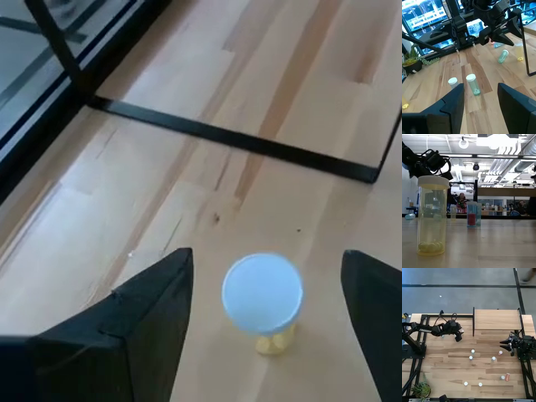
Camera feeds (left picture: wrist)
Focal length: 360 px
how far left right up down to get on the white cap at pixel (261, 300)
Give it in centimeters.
Left: 0.4 cm / down: 1.2 cm.

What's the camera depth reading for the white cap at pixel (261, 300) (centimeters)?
Roughly 11.5 cm.

